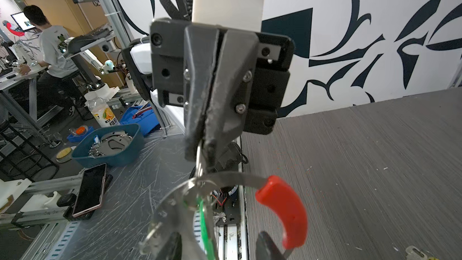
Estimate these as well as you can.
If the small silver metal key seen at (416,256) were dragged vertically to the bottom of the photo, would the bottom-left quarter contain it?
No

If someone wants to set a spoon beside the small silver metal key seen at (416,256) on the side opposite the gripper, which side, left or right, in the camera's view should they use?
Right

